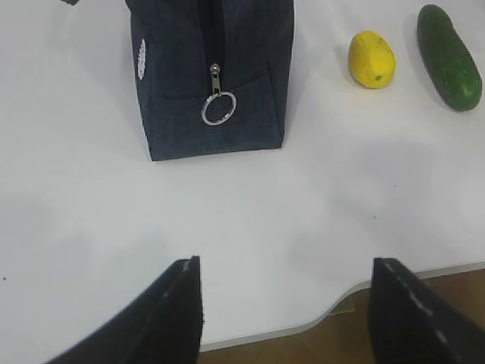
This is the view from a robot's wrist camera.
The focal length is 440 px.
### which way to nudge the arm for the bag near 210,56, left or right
Left, no doubt.

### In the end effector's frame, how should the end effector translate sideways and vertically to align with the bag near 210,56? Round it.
Go 6 cm to the left and 4 cm up.

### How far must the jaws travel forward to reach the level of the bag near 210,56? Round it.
Still 26 cm.

